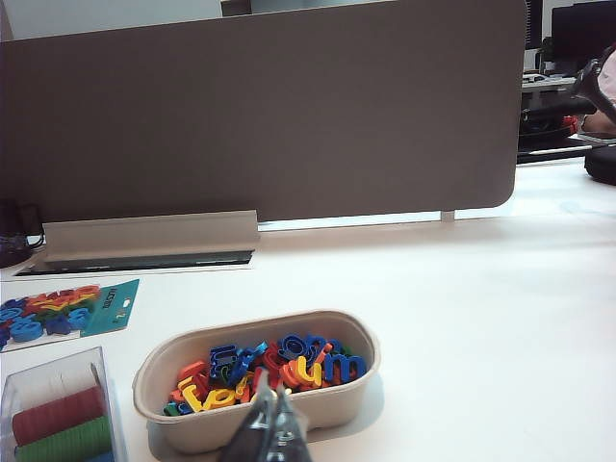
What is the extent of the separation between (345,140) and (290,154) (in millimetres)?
92

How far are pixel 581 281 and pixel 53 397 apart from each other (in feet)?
1.818

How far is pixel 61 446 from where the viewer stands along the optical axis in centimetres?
29.5

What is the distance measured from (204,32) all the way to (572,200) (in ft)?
2.248

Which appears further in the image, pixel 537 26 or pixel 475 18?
pixel 537 26

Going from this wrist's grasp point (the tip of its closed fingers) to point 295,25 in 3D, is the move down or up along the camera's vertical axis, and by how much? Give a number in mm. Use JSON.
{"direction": "up", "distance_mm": 332}

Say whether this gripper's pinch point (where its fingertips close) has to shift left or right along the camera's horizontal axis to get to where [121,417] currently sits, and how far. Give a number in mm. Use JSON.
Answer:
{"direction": "left", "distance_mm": 152}

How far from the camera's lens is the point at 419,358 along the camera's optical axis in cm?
40.8

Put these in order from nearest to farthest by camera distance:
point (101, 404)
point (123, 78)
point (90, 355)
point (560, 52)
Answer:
1. point (101, 404)
2. point (90, 355)
3. point (123, 78)
4. point (560, 52)

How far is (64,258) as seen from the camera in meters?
0.743

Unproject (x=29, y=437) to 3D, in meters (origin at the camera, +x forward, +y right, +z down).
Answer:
(0.310, -0.202, 0.148)

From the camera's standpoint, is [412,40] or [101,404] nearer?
[101,404]

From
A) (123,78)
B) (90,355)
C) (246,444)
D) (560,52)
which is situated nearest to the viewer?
(246,444)

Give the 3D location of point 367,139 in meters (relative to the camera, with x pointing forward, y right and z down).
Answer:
(0.693, 0.085, -0.143)

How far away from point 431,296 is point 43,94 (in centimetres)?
66.0

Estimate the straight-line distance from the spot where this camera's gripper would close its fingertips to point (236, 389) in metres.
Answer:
0.281

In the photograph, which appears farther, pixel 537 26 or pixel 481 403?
pixel 537 26

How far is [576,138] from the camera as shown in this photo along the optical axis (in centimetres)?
118.2

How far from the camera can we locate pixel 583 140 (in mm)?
1141

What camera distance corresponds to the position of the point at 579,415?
32.9cm

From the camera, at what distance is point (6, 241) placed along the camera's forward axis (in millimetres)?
719

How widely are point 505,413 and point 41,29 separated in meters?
2.065

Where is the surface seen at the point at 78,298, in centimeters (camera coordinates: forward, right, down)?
(56.1, -30.0, 8.8)

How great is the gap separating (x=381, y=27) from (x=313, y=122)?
167 millimetres

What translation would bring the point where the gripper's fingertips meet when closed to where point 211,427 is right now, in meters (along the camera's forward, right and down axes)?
(0.209, -0.062, 0.100)

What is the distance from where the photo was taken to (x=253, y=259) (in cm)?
66.4

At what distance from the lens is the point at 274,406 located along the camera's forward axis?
8.7 cm
